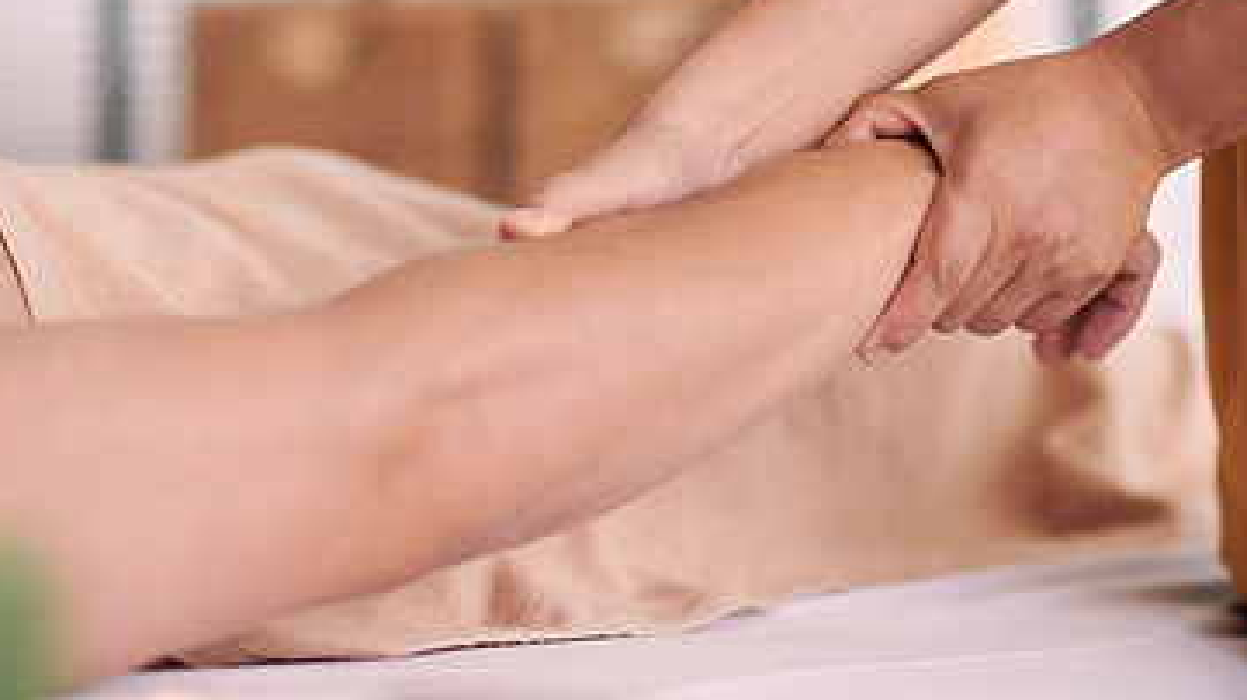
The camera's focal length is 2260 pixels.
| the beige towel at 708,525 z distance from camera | 101.8 cm |
